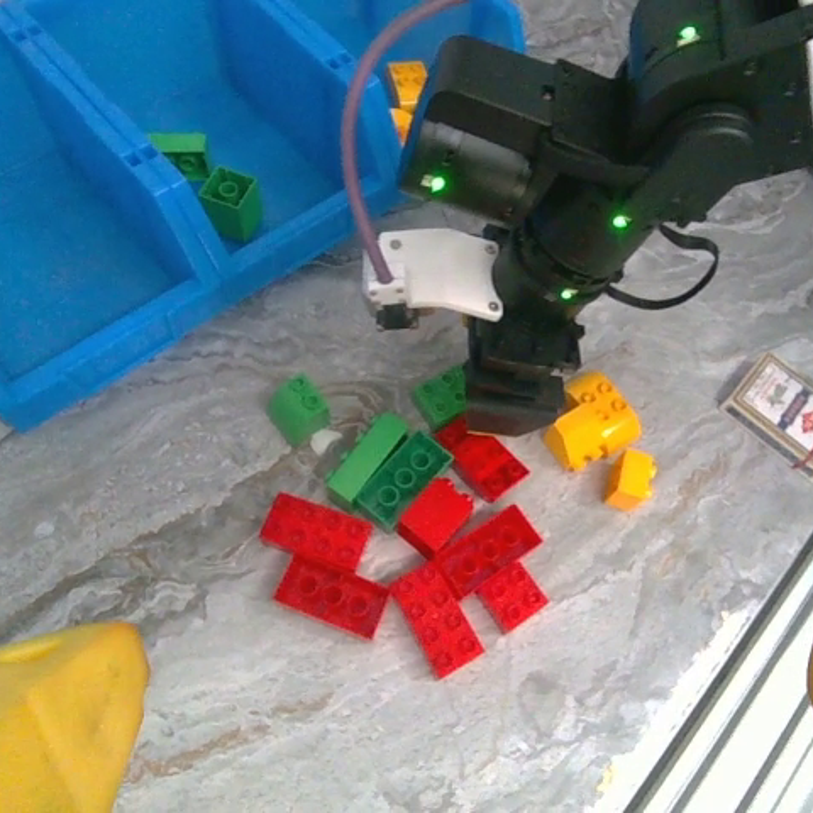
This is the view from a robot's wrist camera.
Lateral offset, tool tip to the small green brick @ [298, 414]? Use centimeters. -> 11.3 to the left
Is the green plastic brick @ [390, 492] on the left or right of the gripper as seen in the photo? -> left
